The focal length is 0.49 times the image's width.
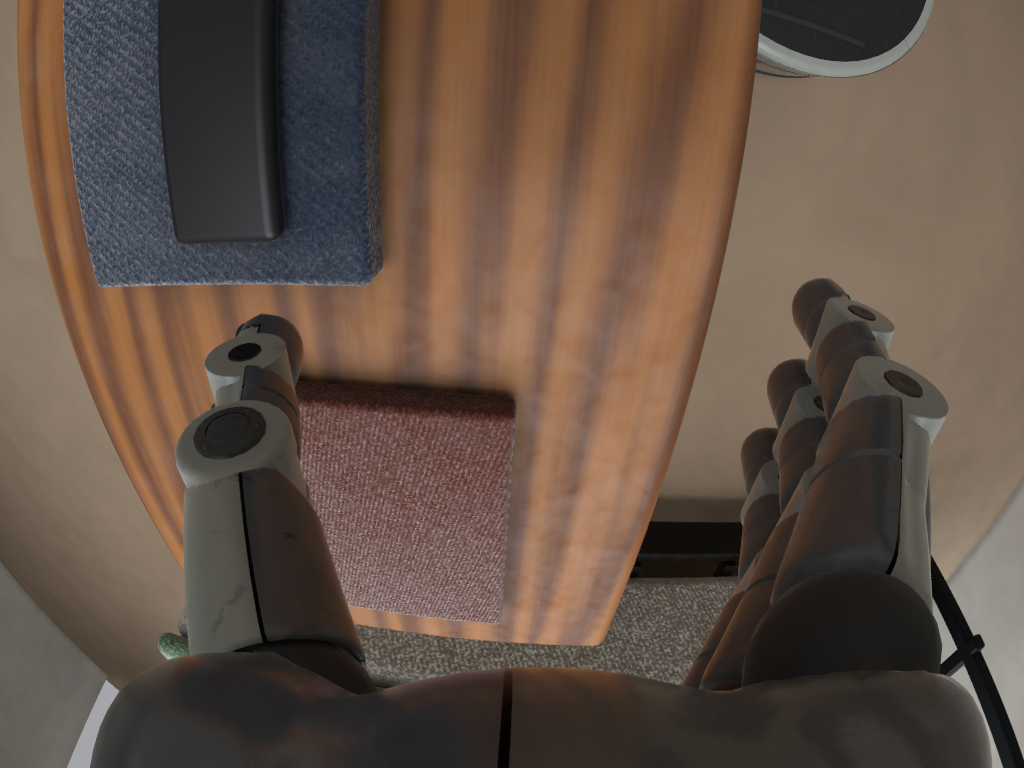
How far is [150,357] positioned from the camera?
1.173 feet

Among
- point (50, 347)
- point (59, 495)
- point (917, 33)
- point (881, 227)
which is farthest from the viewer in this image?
point (59, 495)

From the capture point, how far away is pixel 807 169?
0.932m

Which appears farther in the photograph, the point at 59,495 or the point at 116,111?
the point at 59,495

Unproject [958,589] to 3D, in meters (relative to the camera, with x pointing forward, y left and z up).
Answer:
(1.733, -2.396, -1.103)

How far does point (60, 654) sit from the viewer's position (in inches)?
126.88

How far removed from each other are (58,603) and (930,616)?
5.330m

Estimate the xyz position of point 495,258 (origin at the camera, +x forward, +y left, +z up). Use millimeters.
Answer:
(303, 10, 78)

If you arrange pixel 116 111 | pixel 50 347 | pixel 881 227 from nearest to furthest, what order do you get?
pixel 116 111
pixel 881 227
pixel 50 347

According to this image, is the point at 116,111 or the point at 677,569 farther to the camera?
the point at 677,569

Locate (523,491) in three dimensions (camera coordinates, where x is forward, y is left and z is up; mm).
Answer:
(410, -10, -90)

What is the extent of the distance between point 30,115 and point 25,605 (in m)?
5.754

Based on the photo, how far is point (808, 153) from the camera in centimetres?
91.1

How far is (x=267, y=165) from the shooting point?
0.743ft

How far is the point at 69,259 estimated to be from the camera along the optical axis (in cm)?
30.6

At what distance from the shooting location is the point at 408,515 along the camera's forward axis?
0.394 metres

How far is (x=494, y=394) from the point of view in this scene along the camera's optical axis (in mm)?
358

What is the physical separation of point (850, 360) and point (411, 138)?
0.258 metres

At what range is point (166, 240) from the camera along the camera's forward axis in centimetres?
26.5

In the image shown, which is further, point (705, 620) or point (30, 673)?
point (30, 673)

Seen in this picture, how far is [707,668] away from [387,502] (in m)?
0.345

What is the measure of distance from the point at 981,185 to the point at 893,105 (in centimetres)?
41.0

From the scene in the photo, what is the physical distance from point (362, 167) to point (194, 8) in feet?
0.462
